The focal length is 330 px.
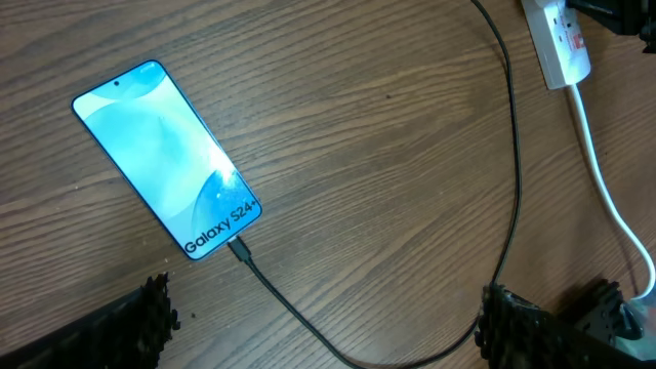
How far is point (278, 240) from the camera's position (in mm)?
311

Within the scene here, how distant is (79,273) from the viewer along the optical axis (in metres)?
0.256

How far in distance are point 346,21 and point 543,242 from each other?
0.374 metres

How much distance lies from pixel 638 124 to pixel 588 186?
0.150 metres

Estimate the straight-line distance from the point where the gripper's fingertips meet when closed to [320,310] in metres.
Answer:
0.247

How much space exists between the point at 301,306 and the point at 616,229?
19.27 inches

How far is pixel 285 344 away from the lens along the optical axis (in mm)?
314

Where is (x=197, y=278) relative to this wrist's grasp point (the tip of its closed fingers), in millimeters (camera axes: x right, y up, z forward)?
(-112, -46, 191)

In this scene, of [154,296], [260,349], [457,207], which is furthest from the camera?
[457,207]

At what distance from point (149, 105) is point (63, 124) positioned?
0.208 feet

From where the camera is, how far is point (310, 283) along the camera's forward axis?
32.3 centimetres

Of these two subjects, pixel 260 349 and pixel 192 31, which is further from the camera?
pixel 260 349

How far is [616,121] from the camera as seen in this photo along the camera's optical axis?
49.2 centimetres

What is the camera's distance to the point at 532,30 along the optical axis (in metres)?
0.425

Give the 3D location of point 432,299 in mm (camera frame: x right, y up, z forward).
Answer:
(116, -129, 373)

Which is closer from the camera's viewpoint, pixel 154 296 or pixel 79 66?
pixel 154 296

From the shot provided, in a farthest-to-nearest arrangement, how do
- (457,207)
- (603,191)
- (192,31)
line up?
(603,191)
(457,207)
(192,31)

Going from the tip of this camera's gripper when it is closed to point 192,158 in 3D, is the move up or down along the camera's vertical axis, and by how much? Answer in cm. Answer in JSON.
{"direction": "up", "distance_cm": 5.6}

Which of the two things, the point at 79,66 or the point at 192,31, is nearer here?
the point at 79,66

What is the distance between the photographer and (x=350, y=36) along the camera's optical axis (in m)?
0.338

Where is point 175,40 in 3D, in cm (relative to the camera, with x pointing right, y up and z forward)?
(-13.0, 12.3, 28.1)

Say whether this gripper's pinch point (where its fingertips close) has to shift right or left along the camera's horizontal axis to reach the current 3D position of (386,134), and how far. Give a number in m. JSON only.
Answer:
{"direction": "right", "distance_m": 0.062}

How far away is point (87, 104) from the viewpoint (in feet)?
0.826

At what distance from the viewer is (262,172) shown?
306 mm

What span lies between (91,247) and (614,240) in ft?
2.144

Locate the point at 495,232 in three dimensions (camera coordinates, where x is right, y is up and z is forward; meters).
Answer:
(0.204, -0.058, 0.407)

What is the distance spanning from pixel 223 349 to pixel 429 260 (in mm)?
229
